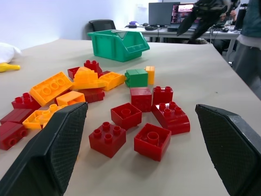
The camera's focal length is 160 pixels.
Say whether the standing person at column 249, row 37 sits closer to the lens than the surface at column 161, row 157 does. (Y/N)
N.
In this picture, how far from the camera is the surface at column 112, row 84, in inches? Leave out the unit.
12.4
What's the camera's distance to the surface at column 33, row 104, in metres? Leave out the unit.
0.250
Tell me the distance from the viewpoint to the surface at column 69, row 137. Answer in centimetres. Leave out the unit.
7.2
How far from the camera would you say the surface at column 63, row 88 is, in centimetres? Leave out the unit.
27.2
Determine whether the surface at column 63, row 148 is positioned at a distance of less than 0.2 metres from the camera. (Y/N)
Y.
